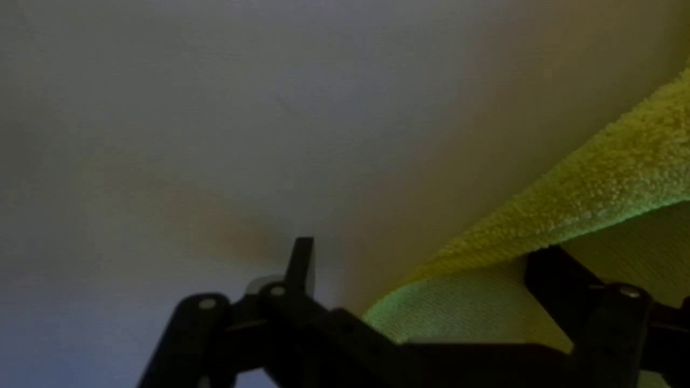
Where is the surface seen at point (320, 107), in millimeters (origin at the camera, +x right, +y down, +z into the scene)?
(-10, -34, 151)

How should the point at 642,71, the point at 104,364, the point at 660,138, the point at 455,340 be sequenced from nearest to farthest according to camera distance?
the point at 660,138 → the point at 642,71 → the point at 455,340 → the point at 104,364

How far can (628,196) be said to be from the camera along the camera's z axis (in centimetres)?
12.2

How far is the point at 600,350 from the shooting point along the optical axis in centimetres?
8.5

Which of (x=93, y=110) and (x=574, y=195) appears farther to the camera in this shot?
(x=93, y=110)

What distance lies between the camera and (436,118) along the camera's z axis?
15.0cm

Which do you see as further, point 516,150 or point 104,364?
point 104,364

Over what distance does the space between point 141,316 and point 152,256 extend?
0.104 feet

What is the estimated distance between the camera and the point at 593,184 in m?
0.13

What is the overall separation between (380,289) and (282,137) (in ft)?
0.25

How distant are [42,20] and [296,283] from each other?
0.449ft

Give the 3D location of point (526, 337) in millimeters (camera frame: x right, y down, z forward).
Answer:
(74, 59, 164)

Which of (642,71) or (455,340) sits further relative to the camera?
(455,340)

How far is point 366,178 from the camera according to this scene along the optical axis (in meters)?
0.16

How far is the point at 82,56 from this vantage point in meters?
0.15

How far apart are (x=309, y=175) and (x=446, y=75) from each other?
65 mm

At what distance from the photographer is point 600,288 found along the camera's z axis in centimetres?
12.1

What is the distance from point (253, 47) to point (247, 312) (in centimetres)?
9.5

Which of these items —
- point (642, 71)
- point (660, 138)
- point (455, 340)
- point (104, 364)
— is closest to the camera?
point (660, 138)

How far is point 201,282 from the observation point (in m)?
0.18

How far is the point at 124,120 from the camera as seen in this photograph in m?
0.16

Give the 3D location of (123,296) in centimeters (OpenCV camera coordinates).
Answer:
(-10.2, 4.6, 18.0)

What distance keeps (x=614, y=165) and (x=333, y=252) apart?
10.5 centimetres
